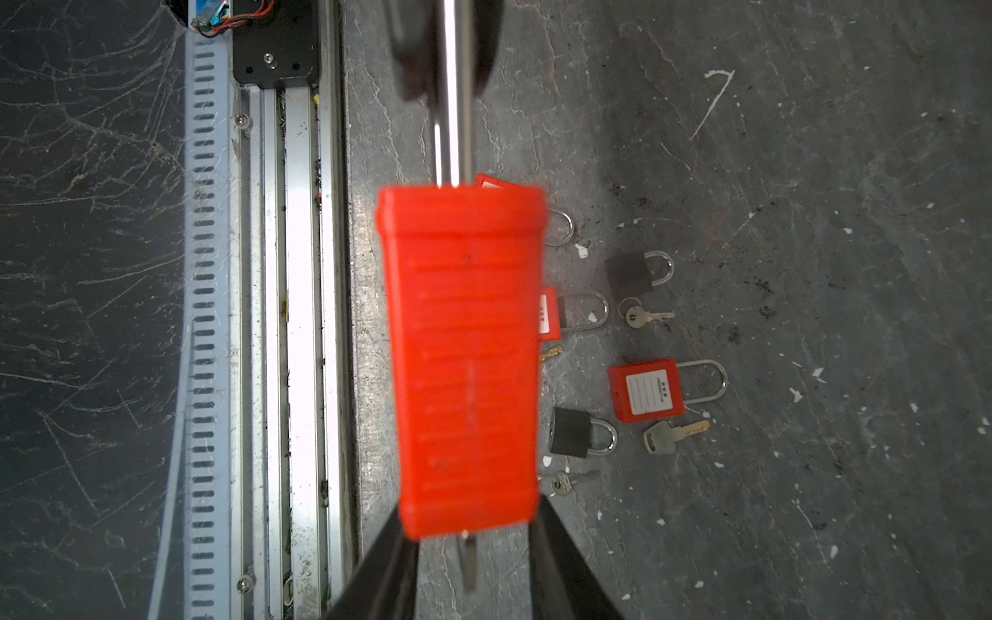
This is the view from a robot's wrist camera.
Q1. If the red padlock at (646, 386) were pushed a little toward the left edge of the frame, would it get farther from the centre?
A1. No

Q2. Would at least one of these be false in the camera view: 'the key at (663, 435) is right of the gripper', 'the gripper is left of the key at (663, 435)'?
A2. No

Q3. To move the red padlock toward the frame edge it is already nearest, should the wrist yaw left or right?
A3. Left

